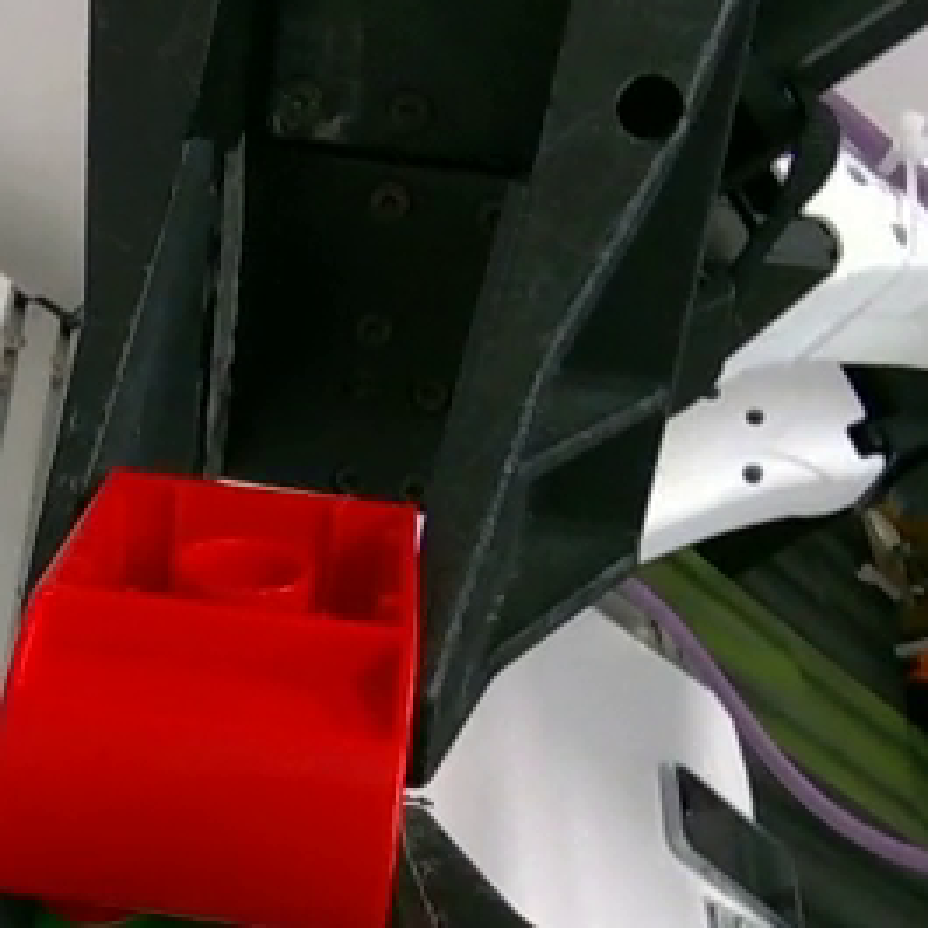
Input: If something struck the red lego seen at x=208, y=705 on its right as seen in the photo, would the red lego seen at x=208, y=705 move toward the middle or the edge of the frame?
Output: the edge
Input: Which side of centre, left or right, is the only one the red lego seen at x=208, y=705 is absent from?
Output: right
